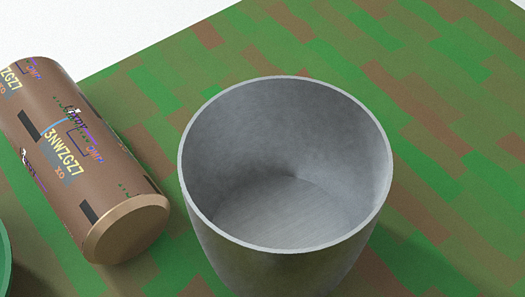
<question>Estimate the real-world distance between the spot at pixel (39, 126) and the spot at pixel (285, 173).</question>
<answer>14.6 cm</answer>
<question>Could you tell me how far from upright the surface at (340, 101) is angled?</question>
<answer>1 deg</answer>
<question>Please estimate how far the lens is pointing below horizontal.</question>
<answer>55 deg</answer>
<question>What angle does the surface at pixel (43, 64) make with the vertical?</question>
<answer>58 deg</answer>
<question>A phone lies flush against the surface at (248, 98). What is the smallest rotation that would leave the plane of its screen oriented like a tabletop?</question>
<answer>88 deg</answer>
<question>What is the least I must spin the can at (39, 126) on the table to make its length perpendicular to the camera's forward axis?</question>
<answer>52 deg</answer>
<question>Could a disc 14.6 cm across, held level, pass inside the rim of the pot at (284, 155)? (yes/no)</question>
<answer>no</answer>
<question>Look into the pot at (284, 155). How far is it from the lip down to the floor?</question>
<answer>8.2 cm</answer>
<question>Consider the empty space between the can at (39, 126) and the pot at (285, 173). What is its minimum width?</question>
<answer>1.6 cm</answer>
